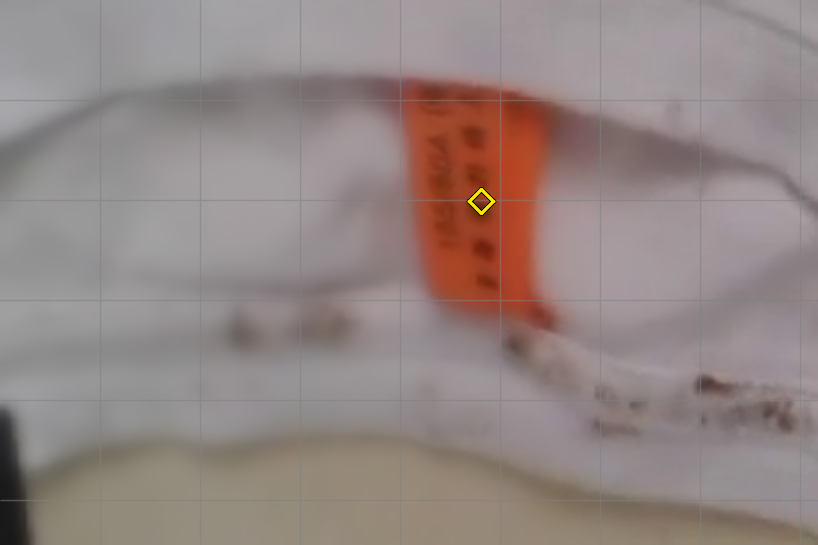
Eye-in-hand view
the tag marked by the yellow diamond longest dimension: 3.0 centimeters
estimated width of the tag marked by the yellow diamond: 1.6 centimeters
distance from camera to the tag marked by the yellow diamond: 18.6 centimeters
